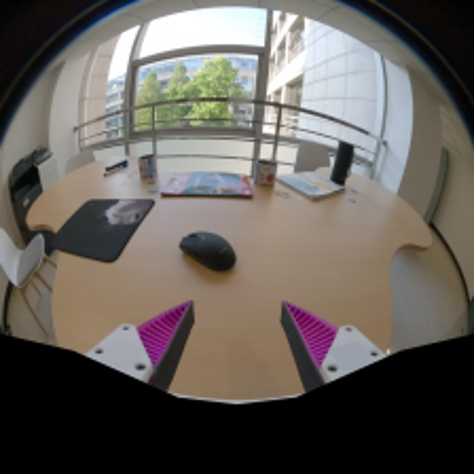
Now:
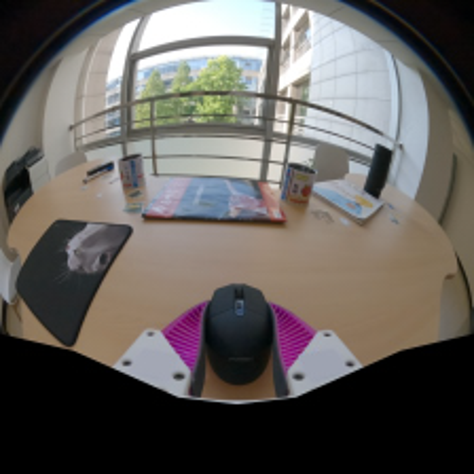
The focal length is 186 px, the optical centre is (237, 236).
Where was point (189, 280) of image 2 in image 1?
[192, 223]
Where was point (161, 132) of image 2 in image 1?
[161, 134]
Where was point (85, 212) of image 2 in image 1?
[113, 194]
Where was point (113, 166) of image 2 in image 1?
[127, 163]
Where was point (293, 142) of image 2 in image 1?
[280, 142]
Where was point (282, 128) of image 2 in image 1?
[270, 129]
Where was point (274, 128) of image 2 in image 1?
[262, 129]
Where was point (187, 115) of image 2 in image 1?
[184, 119]
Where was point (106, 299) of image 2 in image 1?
[141, 234]
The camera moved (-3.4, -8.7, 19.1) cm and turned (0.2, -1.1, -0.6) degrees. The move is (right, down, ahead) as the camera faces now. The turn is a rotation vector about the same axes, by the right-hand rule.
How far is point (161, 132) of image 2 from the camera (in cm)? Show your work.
In image 1: (161, 134)
Lens distortion: too large to triangulate
Depth by eye ≈ 153.0 cm
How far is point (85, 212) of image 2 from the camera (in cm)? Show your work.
In image 1: (113, 194)
Lens distortion: too large to triangulate
Depth by eye ≈ 33.8 cm
